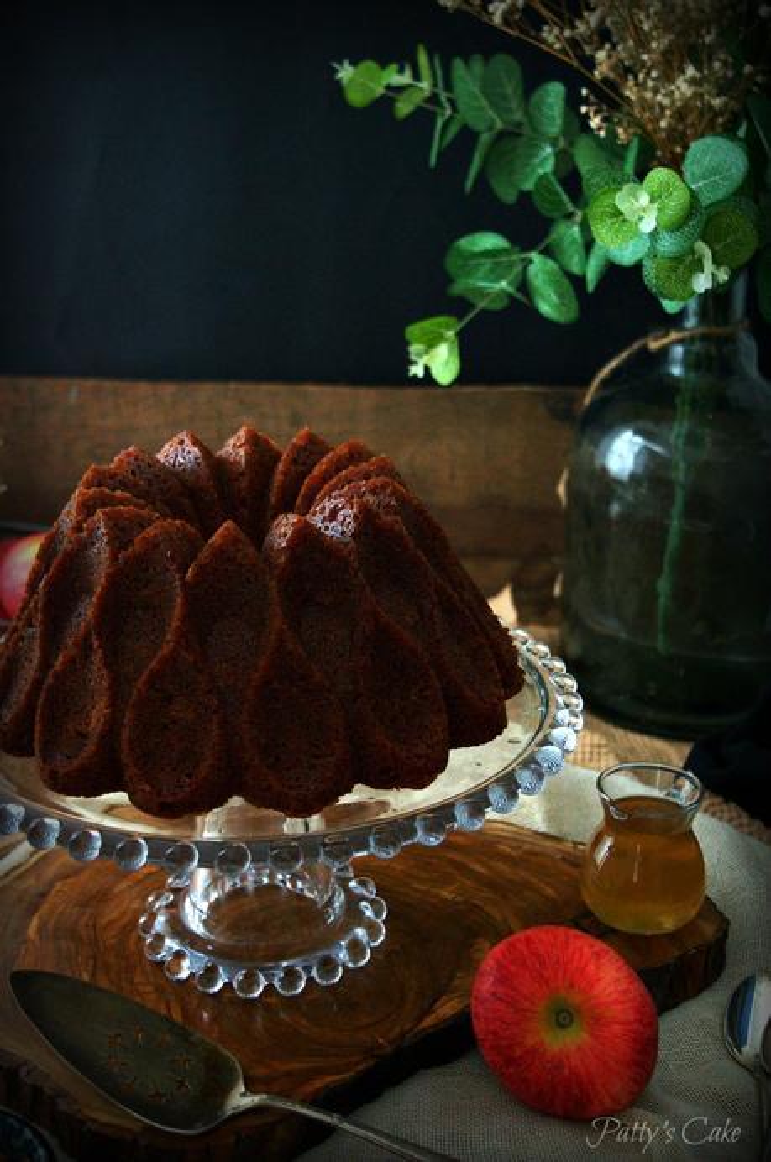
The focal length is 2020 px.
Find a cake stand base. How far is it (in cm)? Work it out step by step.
Position in the image: (262, 927)
Edges: (140, 934), (383, 919)
Apparent size = √((383 - 140)² + (934 - 919)²) = 243 px
Physical size ≈ 10.1 cm
Depth = focal length · physical size / apparent size = 2020 · 10.1 / 243 = 84.0 cm
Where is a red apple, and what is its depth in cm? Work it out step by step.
Position in the image: (565, 1023)
Edges: (498, 944), (632, 1100)
Apparent size = √((632 - 498)² + (1100 - 944)²) = 206 px
Physical size ≈ 7.6 cm
Depth = focal length · physical size / apparent size = 2020 · 7.6 / 206 = 74.5 cm
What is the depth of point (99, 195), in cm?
123.9
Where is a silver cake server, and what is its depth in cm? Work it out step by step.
Position in the image: (158, 1060)
Edges: (14, 993), (451, 1161)
Apparent size = √((451 - 14)² + (1161 - 993)²) = 468 px
Physical size ≈ 17.2 cm
Depth = focal length · physical size / apparent size = 2020 · 17.2 / 468 = 74.2 cm
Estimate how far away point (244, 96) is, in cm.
120.3
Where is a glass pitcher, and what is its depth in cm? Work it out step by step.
Position in the image: (645, 850)
Edges: (640, 934), (650, 763)
Apparent size = √((650 - 640)² + (934 - 763)²) = 171 px
Physical size ≈ 7.1 cm
Depth = focal length · physical size / apparent size = 2020 · 7.1 / 171 = 83.9 cm
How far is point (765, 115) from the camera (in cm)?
92.2
